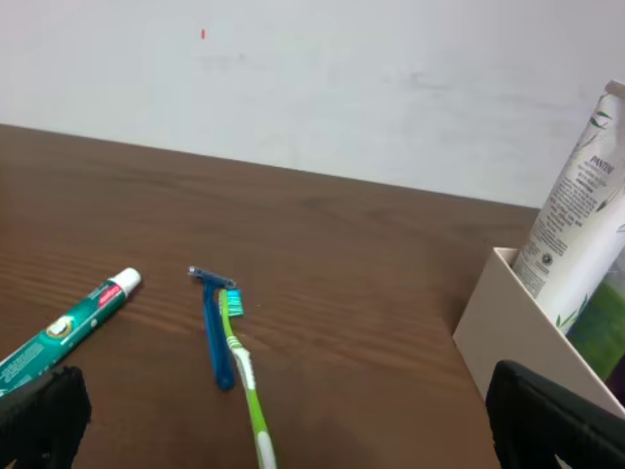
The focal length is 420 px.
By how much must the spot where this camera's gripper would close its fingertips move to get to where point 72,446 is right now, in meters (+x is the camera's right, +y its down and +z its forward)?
(-0.042, 0.011, -0.009)

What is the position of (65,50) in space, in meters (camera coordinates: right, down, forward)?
(-0.340, -0.255, 0.553)

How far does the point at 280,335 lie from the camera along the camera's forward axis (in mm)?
338

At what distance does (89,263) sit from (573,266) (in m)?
0.380

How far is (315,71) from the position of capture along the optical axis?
546 millimetres

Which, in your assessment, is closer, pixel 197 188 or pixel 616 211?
pixel 616 211

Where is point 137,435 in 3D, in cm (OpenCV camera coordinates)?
(-10.7, 12.2, 24.7)

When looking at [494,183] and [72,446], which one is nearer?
[72,446]

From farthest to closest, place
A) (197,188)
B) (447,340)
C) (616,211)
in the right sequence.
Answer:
(197,188) → (447,340) → (616,211)

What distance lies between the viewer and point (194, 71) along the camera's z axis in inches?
21.89

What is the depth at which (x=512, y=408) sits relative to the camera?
89 mm

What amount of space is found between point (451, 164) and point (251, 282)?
1.158ft

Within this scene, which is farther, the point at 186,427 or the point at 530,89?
the point at 530,89

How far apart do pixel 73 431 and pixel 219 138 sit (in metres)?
0.555

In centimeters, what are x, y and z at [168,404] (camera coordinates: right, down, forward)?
(-9.4, 11.1, 26.9)

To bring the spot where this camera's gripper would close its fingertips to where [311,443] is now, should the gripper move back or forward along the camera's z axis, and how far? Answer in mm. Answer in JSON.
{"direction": "forward", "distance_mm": 169}

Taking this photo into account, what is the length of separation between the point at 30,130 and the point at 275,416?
600mm

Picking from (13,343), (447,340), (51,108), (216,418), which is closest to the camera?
(216,418)

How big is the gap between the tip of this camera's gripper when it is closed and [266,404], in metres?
0.205

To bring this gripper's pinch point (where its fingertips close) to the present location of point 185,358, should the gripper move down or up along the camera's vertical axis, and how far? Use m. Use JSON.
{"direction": "down", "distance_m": 0.057}

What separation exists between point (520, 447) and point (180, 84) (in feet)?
1.918

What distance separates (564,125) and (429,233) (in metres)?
0.231

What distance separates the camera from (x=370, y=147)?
23.42 inches

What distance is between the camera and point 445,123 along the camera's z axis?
57.0cm

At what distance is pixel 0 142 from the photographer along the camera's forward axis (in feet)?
1.866

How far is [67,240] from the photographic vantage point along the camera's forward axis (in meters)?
0.400

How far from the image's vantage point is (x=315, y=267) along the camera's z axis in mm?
424
